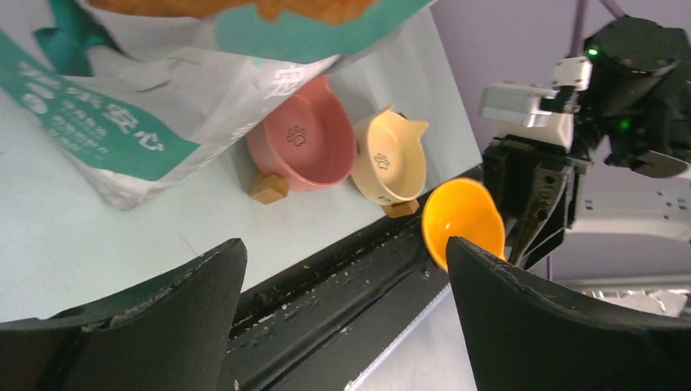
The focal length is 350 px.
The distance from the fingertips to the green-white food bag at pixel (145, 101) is 5in.
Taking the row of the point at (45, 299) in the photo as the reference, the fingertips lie above it.
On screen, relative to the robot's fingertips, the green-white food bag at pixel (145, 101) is higher.
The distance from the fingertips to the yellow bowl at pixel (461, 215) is 5in.
